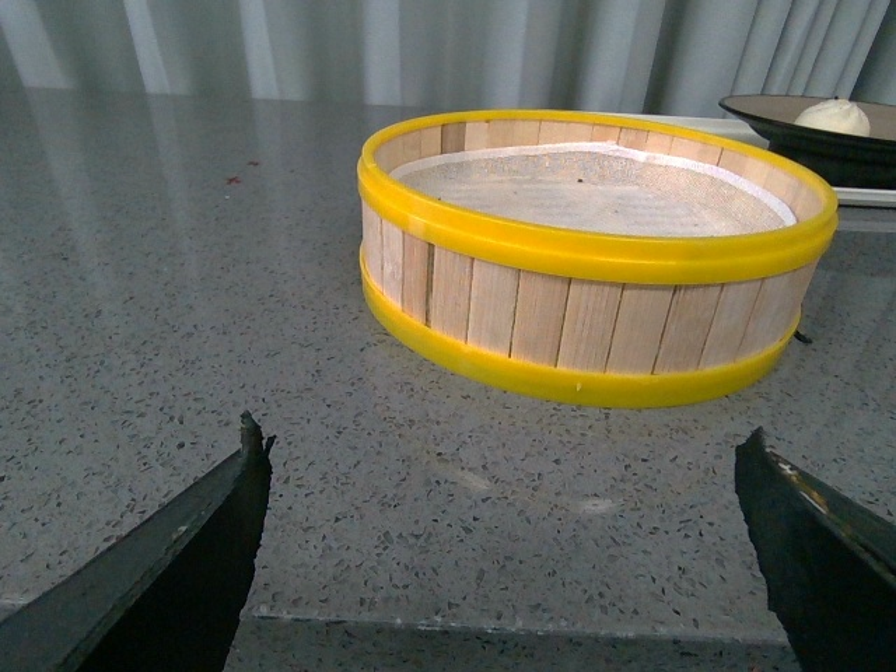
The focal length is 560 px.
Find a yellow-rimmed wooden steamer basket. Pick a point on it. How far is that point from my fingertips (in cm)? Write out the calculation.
Where the fingertips would meet: at (496, 462), depth ≈ 10.2 cm
Yellow-rimmed wooden steamer basket: at (549, 311), depth ≈ 19.7 cm
Forward = object depth - fingertip depth = 19.7 - 10.2 = 9.5 cm
Right of the fingertips ≈ 2.7 cm
Down from the fingertips ≈ -3.3 cm
Distance = sqrt(forward^2 + right^2 + down^2) = sqrt(9.5^2 + 2.7^2 + (-3.3)^2) = 10.4 cm
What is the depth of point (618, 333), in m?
0.20
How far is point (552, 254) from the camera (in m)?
0.18
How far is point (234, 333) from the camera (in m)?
0.25
